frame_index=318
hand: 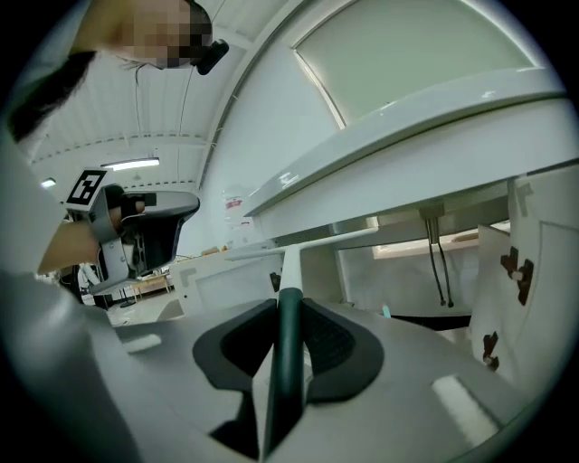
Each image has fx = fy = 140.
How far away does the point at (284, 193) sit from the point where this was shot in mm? 302 millimeters
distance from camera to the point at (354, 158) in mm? 188 millimeters
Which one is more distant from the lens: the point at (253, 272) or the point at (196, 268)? The point at (253, 272)
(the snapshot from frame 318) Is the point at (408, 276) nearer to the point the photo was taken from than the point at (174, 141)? Yes
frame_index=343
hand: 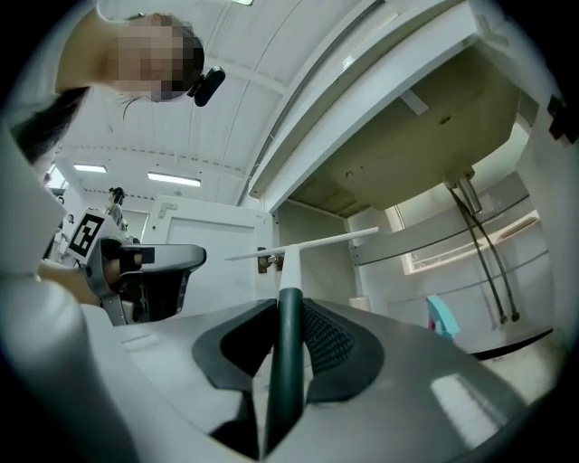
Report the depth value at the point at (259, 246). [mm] 318 millimeters
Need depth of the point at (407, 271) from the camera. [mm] 426 millimeters
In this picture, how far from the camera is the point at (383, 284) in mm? 481 millimeters
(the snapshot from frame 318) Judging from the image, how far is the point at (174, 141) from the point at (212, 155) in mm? 821 millimeters
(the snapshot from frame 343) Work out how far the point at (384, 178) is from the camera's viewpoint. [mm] 255 millimeters
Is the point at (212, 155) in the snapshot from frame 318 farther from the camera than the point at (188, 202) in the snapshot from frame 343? Yes
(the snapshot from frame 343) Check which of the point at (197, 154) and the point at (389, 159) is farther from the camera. The point at (197, 154)
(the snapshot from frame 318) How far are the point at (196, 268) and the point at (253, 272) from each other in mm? 150 millimeters
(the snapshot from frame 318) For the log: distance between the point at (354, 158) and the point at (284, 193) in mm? 164 millimeters
